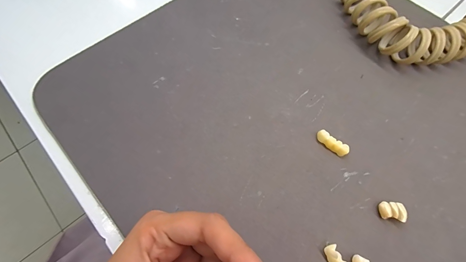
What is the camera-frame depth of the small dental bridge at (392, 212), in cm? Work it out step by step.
Edges: (377, 209), (407, 214)
Real size parallel to the image plane ≈ 2.3 cm
Size in pixels = √((407 - 377)² + (214 - 209)²) = 30 px
Focal length ≈ 250 px
Distance = focal length · real size / size in pixels = 250 · 2.3 / 30 = 19.2 cm
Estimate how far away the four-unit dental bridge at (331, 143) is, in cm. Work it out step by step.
Edges: (316, 133), (348, 153)
Real size parallel to the image plane ≈ 3.2 cm
Size in pixels = √((348 - 316)² + (153 - 133)²) = 38 px
Distance = focal length · real size / size in pixels = 250 · 3.2 / 38 = 21.1 cm
